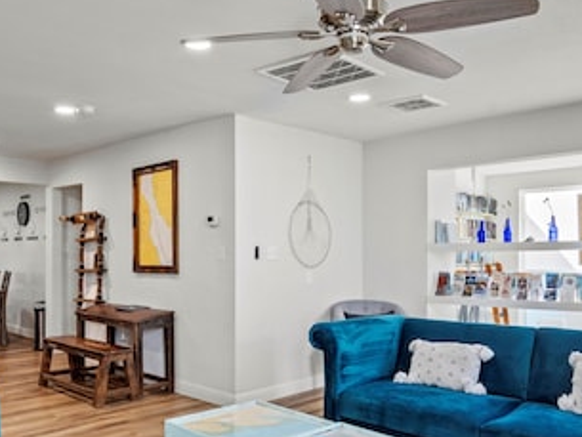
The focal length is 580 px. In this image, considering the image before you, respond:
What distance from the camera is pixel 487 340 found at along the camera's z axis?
3492 millimetres

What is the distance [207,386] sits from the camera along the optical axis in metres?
4.81

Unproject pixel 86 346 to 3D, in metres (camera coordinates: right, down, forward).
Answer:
(-1.79, 1.13, 5.01)

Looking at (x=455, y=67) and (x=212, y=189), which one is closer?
(x=455, y=67)

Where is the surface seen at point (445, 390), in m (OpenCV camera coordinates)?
(0.90, 1.01, 3.35)

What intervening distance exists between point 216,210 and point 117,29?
2.05 m

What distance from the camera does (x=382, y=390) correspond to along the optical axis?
338 centimetres

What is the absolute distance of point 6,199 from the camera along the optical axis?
8.86 m

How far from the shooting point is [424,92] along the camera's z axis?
13.7 ft

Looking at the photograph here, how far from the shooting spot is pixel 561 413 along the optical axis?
2.89 metres

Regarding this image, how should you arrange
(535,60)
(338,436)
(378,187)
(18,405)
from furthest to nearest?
(378,187), (18,405), (535,60), (338,436)

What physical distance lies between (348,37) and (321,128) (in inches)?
114

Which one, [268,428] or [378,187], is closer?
[268,428]

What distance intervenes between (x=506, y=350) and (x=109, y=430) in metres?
2.69

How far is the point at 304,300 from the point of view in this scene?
5.25 metres

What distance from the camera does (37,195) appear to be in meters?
8.25

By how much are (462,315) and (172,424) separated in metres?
3.28

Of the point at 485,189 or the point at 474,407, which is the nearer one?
the point at 474,407

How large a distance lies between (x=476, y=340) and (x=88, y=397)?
125 inches

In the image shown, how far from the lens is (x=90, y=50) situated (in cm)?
332

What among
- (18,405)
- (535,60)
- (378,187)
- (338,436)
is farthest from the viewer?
(378,187)

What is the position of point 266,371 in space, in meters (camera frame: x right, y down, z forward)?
(-0.21, 1.30, 4.84)

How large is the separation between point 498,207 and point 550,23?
3.73m
